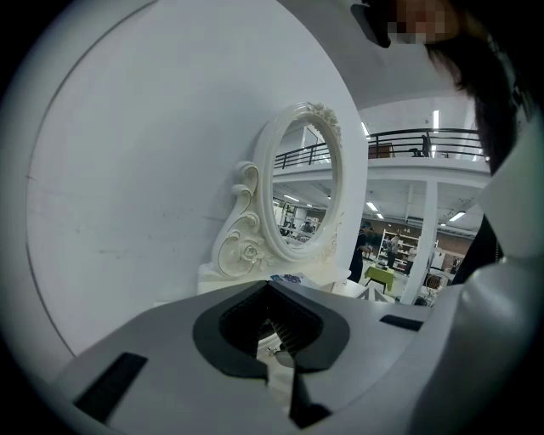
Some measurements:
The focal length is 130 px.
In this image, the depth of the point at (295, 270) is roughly 48.8 centimeters.
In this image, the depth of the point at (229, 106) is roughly 30.3 centimeters.
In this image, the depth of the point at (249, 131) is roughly 35.1 centimeters.
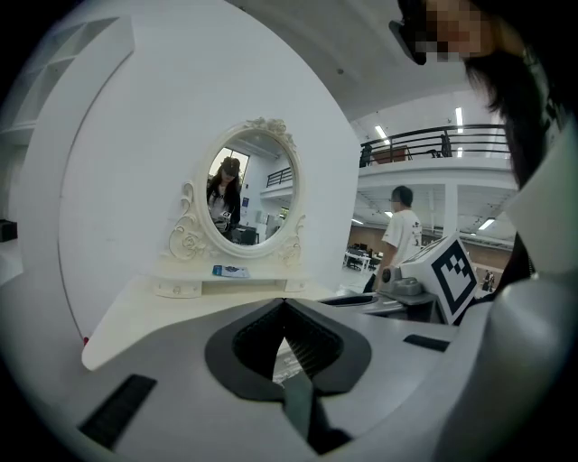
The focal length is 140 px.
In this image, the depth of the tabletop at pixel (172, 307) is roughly 32.1 centimeters.
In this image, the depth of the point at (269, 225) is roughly 70.8 centimeters.
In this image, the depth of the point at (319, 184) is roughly 83.1 centimeters.
